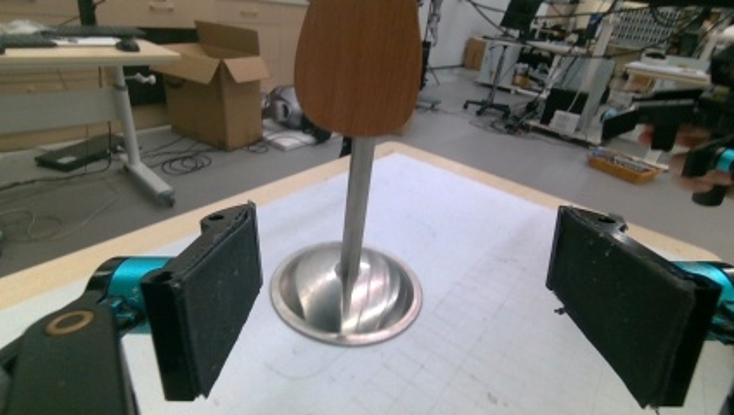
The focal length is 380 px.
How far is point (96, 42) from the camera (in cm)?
133.4
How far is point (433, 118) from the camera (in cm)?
355.2
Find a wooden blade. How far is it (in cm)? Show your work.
Pixel: (357, 56)
Endpoints: (295, 68), (419, 68)
Size in the image = 419 - 295 = 124 px
Physical size: about 7.5 cm
Distance = focal length * physical size / size in the image = 380 * 7.5 / 124 = 23.0 cm
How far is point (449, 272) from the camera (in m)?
0.416
